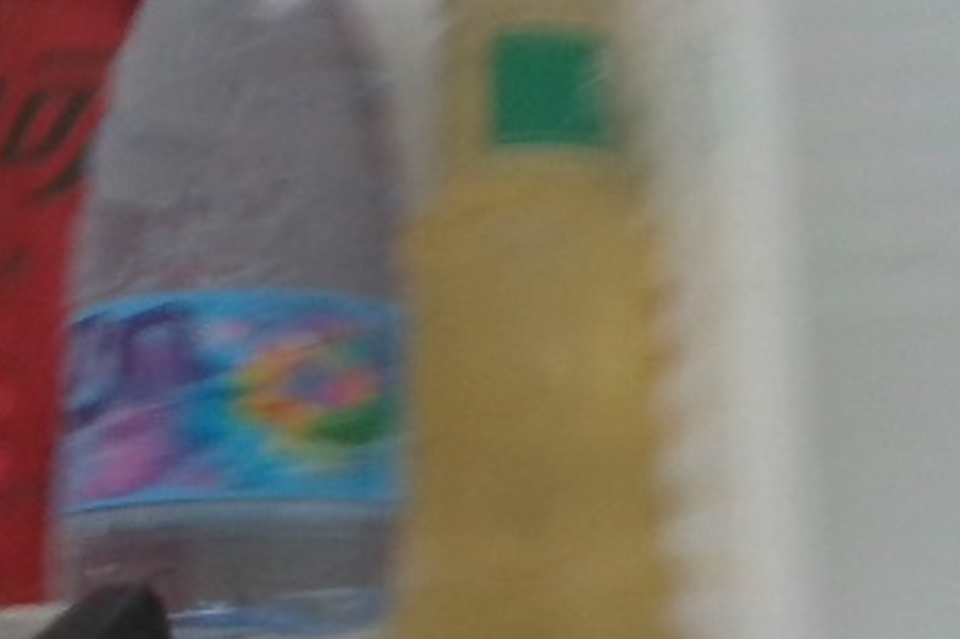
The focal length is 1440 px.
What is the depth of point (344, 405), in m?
0.267
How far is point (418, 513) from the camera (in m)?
0.290
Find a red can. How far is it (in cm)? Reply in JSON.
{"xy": [46, 17], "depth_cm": 32.9}
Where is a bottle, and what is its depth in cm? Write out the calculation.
Location: (230, 453)
Opposite edges: (84, 227), (392, 227)
Span in pixels = 392 - 84 = 308 px
Actual span ≈ 5.9 cm
Distance from the camera = focal length * actual span / span in pixels = 1440 * 5.9 / 308 = 27.6 cm
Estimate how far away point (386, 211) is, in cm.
28.6
